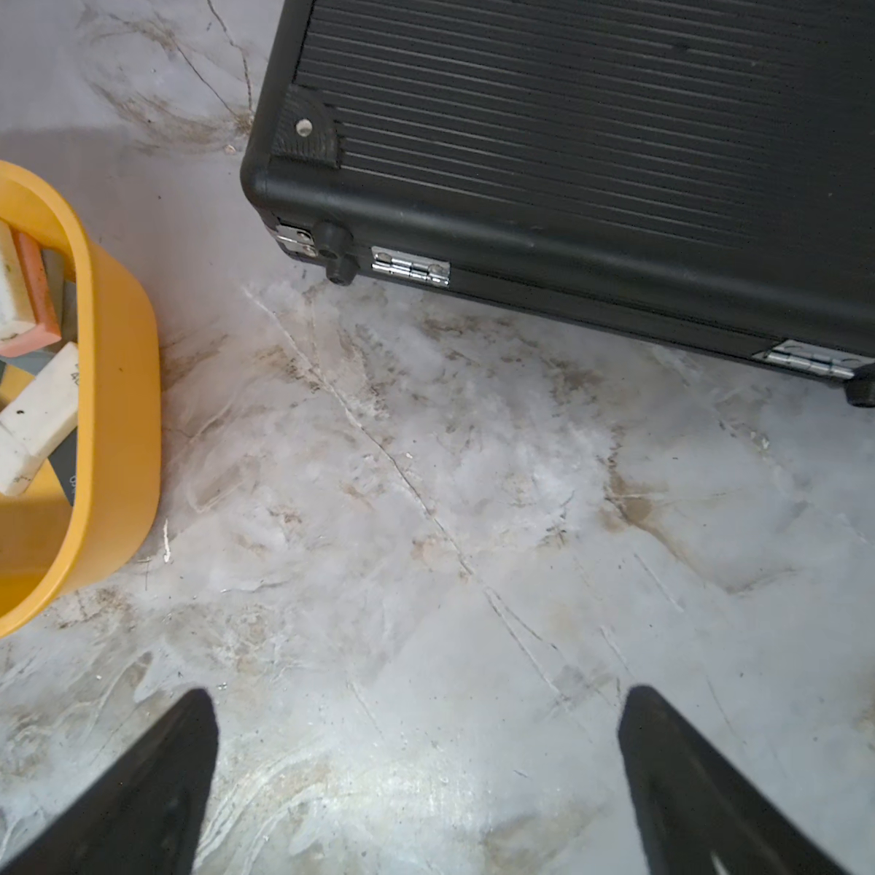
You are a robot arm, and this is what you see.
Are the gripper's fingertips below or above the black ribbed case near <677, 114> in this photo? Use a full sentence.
The gripper's fingertips appear below the black ribbed case near <677, 114> in the photo.
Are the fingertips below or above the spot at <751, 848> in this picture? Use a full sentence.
The fingertips appear above the spot at <751, 848> in the picture.
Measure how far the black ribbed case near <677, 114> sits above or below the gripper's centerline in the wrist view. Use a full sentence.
For the arm to point straight at the black ribbed case near <677, 114>, its up/down shift in the gripper's own frame is 10.4 centimetres up.
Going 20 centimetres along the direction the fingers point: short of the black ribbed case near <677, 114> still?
no
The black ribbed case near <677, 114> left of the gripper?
no
